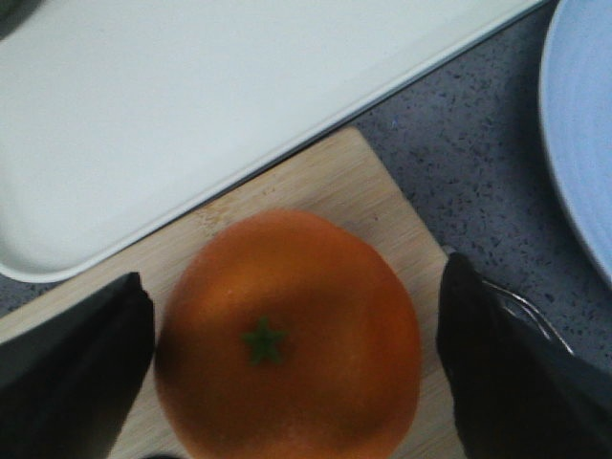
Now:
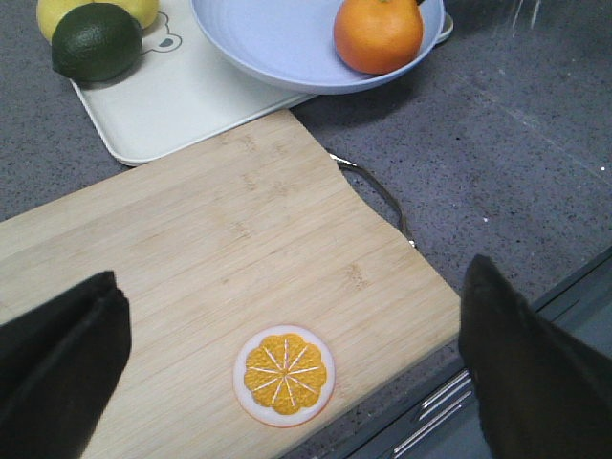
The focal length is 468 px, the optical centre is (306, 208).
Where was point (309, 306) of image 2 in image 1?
out of view
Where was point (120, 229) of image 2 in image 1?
out of view
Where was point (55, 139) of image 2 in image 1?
out of view
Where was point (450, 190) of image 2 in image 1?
out of view
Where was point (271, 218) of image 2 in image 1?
out of view
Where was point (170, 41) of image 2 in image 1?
out of view
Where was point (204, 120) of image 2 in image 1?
[176, 140]
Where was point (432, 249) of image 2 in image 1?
out of view
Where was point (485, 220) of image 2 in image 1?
out of view
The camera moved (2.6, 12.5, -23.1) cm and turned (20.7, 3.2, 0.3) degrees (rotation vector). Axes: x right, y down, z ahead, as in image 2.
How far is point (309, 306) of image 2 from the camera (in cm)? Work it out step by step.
In image 1: out of view, so can't triangulate
Depth ~ 30.0 cm
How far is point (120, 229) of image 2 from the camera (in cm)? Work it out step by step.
In image 1: out of view, so can't triangulate
Depth ~ 34.0 cm
